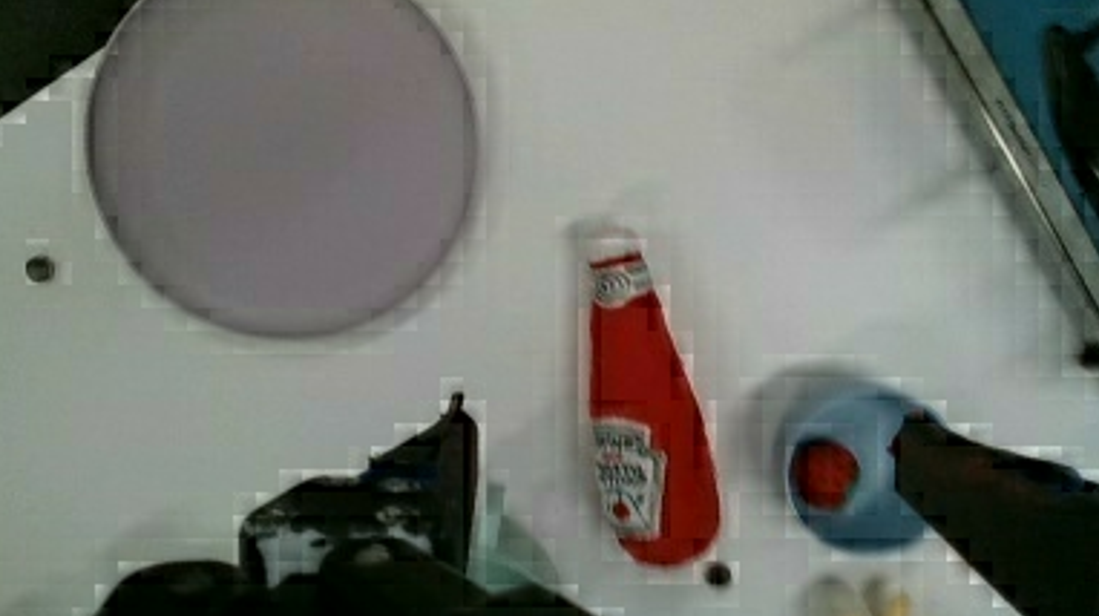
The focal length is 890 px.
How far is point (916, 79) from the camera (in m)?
0.59
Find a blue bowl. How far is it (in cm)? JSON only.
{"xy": [850, 413], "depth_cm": 57.8}
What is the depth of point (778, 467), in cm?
58.2
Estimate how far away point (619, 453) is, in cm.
55.3
